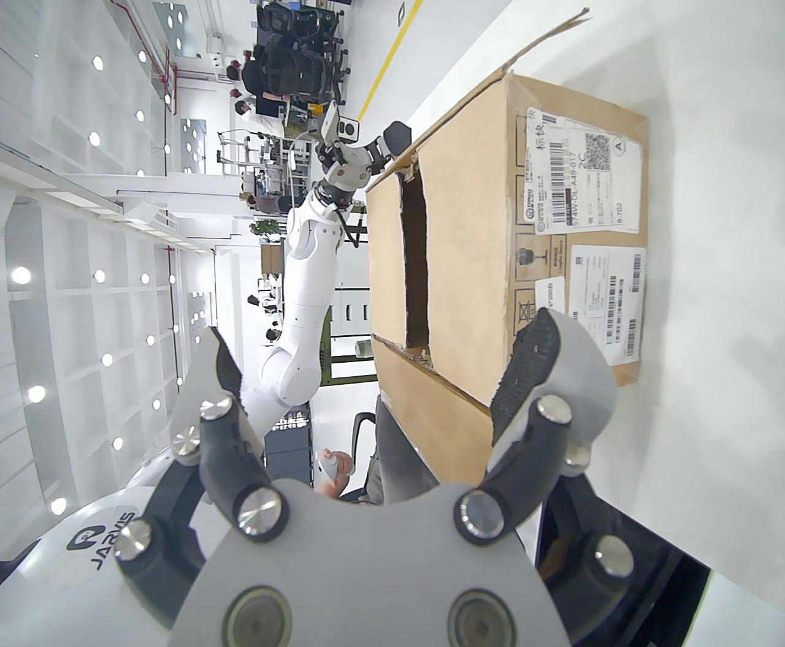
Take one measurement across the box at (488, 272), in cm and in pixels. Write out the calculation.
Actual span: about 38.2 cm
Opposite edges: (374, 347), (647, 170)
Apparent span = sqrt((647 - 374)^2 + (347 - 170)^2) = 325 px
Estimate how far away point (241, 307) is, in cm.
666.6
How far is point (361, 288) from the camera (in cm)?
213.4
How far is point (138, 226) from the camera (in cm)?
557.2
